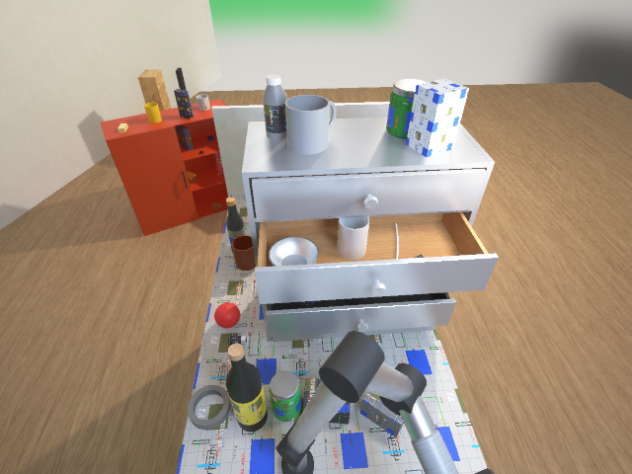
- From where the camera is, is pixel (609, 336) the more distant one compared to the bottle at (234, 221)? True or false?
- true
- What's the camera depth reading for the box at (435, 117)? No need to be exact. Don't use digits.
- seventy-one centimetres
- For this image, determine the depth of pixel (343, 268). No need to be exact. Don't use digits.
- seventy-one centimetres
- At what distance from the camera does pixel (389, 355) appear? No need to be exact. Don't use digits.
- one hundred six centimetres
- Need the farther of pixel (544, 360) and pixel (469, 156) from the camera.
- pixel (544, 360)
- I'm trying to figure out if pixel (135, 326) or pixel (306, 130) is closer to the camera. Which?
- pixel (306, 130)
